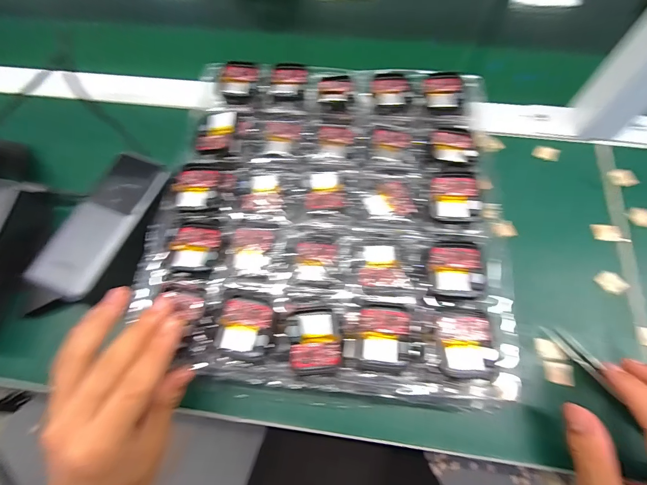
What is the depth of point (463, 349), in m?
0.215
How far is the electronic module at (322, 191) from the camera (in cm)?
28.0
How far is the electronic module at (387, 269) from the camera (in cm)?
25.1
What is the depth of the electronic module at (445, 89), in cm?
30.4
